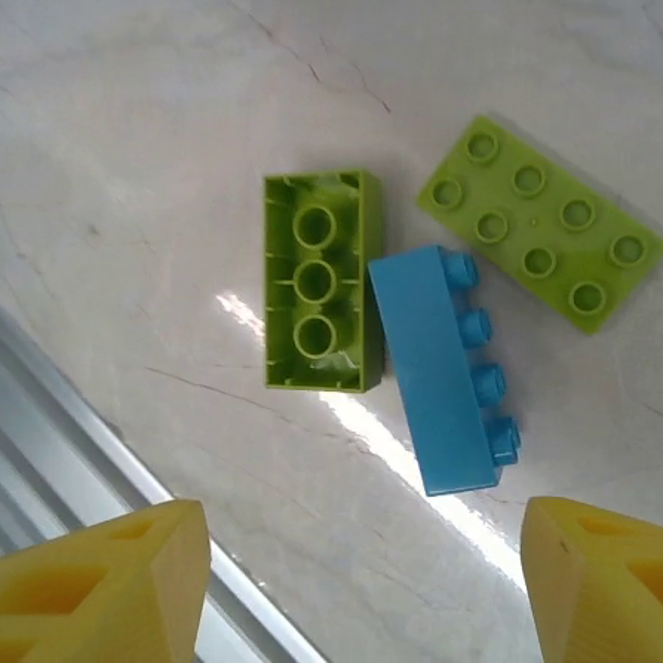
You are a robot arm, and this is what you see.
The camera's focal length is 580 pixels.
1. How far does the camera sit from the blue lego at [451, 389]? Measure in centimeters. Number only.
14.8
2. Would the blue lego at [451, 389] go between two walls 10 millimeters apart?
No.
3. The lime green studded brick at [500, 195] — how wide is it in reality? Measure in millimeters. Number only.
31
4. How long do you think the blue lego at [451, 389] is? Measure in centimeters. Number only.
6.2
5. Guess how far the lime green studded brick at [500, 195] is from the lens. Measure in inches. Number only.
6.4
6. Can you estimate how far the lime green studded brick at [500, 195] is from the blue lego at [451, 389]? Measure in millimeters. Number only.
57
